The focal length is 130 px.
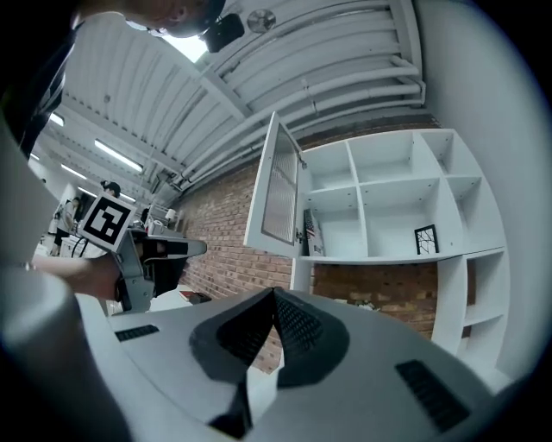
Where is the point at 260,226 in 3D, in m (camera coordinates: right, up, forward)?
(-0.045, -0.016, 0.367)

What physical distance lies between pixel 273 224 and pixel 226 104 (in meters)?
1.47

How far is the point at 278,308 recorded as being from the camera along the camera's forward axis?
3.84 inches

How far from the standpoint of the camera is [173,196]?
9.573 feet

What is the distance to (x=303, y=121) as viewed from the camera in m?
1.10

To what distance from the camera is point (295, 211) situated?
0.58m

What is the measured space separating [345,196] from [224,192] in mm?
1521

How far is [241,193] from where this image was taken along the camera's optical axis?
1.45 meters

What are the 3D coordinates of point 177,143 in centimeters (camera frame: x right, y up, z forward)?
(-172.9, 135.7, 175.6)

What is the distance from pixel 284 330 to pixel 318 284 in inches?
28.98

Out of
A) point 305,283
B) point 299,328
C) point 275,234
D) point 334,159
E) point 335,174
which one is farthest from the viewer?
point 335,174

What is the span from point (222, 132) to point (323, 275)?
2.14 meters

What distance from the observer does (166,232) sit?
5.268ft

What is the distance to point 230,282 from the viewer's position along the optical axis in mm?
1071

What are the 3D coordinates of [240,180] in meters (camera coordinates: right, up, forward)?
(-0.450, 0.508, 1.567)

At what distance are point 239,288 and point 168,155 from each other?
2817 mm

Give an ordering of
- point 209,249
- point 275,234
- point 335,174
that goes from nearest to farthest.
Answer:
point 275,234
point 335,174
point 209,249

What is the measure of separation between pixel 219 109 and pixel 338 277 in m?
2.14

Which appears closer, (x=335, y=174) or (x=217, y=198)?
(x=335, y=174)

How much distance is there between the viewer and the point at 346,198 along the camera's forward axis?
609mm

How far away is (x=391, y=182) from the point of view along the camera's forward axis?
43.3 cm

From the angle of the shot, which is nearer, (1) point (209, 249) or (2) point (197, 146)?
(1) point (209, 249)
